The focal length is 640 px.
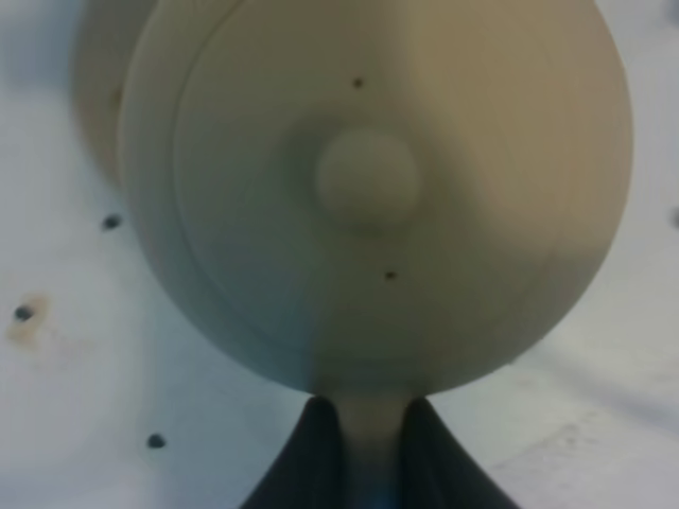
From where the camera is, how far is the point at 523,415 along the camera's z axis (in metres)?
0.268

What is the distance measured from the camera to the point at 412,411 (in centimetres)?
11.1

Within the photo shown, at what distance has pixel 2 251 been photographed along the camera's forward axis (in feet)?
0.881

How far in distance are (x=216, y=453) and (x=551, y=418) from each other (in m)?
0.142

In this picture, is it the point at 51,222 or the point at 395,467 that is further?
the point at 51,222

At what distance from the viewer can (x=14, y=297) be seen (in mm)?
272

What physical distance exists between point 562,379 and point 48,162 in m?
0.225

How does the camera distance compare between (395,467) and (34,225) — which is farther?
(34,225)

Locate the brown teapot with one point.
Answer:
[371, 191]

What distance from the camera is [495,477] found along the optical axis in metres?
0.280

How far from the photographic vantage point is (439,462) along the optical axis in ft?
0.306

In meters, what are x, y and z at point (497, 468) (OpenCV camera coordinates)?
(0.064, 0.088, 0.273)

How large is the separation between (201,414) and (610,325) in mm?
173

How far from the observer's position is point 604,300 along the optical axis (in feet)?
0.840

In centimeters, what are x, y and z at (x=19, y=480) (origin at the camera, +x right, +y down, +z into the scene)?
(-14.6, 10.0, 29.2)

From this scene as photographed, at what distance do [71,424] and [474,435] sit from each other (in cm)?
17.4

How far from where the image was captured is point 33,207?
264mm

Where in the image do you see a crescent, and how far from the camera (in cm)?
[97, 95], 25.2 cm
